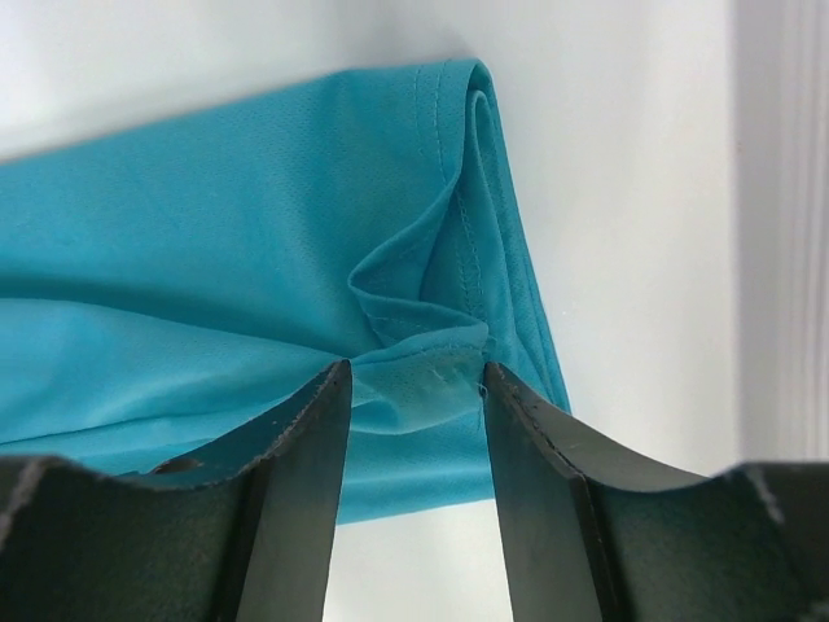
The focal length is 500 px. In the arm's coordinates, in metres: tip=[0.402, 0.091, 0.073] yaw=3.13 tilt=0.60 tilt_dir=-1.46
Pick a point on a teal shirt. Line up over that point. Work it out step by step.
Teal shirt: pixel (194, 259)
Spot straight below the gripper: (427, 320)
Error right in the image: about -0.095 m
Error up in the image: about 0.022 m
Image right, in the arm's axes = (cos(yaw), sin(yaw)) = (cos(3.13), sin(3.13)) = (-1.000, 0.012)
Image up, in the arm's axes = (-sin(yaw), cos(yaw)) = (-0.012, -1.000)
Move = error right * image right + error up * image up = -0.095 * (-1.000, 0.012) + 0.022 * (-0.012, -1.000) = (0.095, -0.023) m
Target = tip + move = (0.402, 0.091) + (0.095, -0.023) = (0.497, 0.068) m
Distance to move = sqrt(0.095^2 + (-0.023)^2) = 0.098 m
Already lined up (within 0.02 m)? 0.098 >= 0.02, so no
